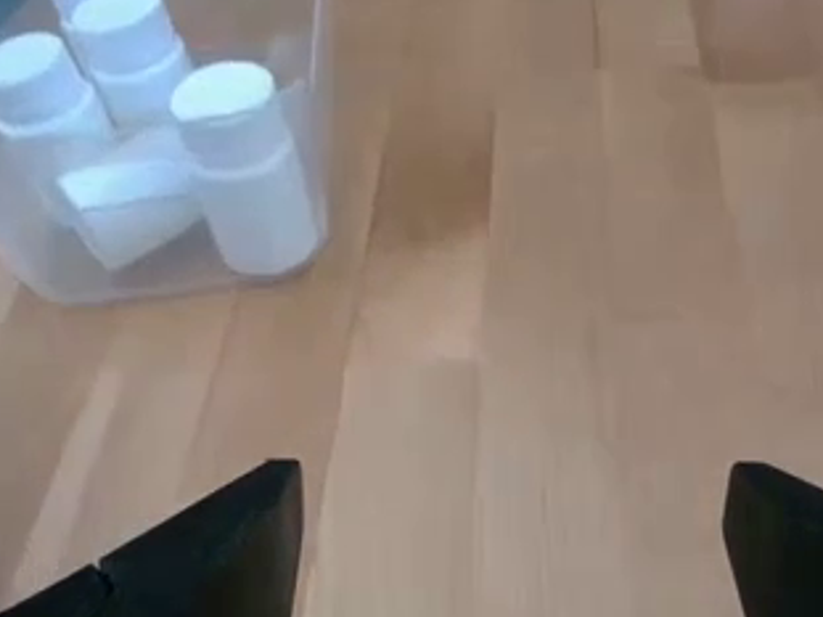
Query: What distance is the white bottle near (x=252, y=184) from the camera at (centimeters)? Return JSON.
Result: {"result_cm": 29.6}
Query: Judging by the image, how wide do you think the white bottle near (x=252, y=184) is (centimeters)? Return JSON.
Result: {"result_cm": 3.5}
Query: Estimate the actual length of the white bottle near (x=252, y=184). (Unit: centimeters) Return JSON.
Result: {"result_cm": 7.7}
